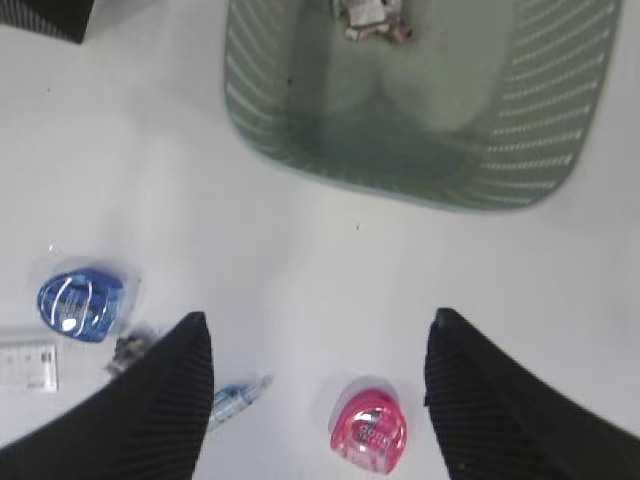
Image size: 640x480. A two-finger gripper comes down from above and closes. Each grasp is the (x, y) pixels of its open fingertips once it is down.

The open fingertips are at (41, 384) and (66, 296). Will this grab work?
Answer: No

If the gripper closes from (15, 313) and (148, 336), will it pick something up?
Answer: No

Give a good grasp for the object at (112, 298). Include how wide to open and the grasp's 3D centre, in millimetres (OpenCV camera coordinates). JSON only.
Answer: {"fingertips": [[24, 329], [159, 276]], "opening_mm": 80, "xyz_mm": [-128, 46, 276]}

